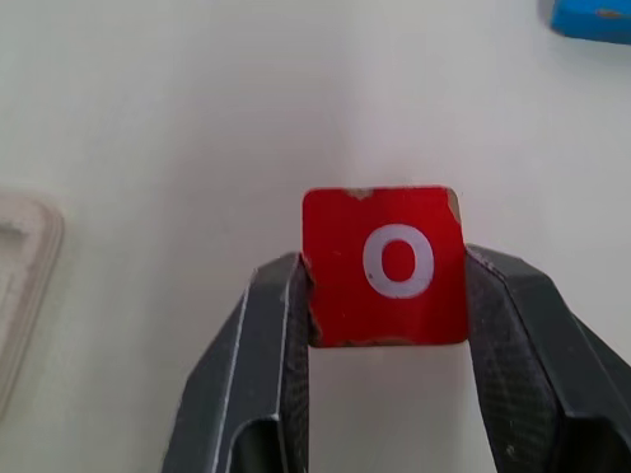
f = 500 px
Need depth of pixel <171, 224> from the camera. Give it in m. Round it.

0.13 m.

How far back from the lens is pixel <540, 346> (m)? Round it.

0.06 m.

How far is pixel <335, 301> from where the picture was taken (m)? Round it.

0.09 m.

